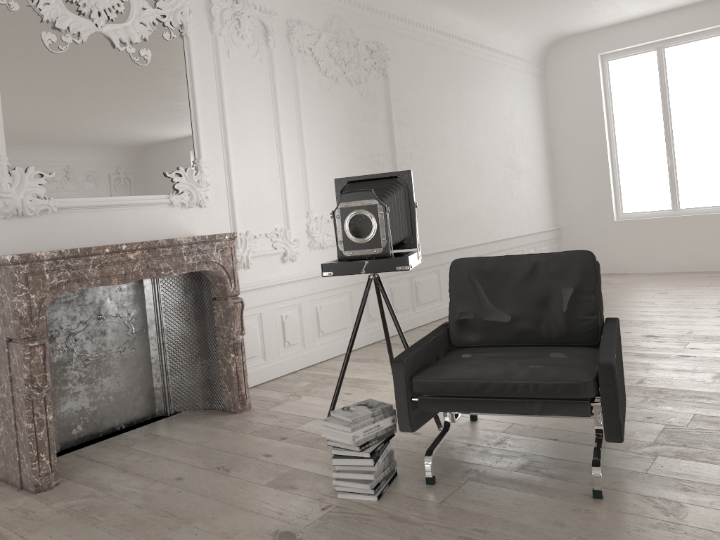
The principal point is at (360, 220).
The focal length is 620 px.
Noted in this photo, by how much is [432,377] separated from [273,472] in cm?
104

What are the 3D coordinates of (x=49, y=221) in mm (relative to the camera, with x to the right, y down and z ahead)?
(-1903, 10, 3809)

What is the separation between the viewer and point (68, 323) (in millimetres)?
3959

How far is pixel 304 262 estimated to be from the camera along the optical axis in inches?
218

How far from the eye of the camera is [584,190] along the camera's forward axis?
999cm

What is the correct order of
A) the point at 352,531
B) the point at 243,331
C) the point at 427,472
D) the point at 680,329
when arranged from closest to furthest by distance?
the point at 352,531
the point at 427,472
the point at 243,331
the point at 680,329

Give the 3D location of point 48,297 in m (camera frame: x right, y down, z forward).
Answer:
(-1.66, 0.41, 3.31)

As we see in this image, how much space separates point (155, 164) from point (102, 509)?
2.32m

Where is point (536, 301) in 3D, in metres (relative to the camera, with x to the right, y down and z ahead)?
(0.95, 0.44, 3.32)

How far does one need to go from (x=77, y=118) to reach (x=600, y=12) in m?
7.43

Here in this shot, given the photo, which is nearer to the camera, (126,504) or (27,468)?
(126,504)

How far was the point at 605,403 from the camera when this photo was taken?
2.51m

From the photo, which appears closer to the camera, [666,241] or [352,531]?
[352,531]

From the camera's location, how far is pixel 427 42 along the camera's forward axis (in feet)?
24.4

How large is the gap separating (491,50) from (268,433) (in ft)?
21.8

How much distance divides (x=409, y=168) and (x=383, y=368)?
2.58 meters

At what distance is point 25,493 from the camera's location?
10.6 ft

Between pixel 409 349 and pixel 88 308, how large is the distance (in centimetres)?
227

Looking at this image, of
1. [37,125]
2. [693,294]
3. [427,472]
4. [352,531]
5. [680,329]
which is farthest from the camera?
[693,294]

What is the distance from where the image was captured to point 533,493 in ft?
8.75

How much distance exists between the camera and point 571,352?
2.99 metres

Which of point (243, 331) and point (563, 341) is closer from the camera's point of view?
point (563, 341)

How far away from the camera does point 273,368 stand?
201 inches
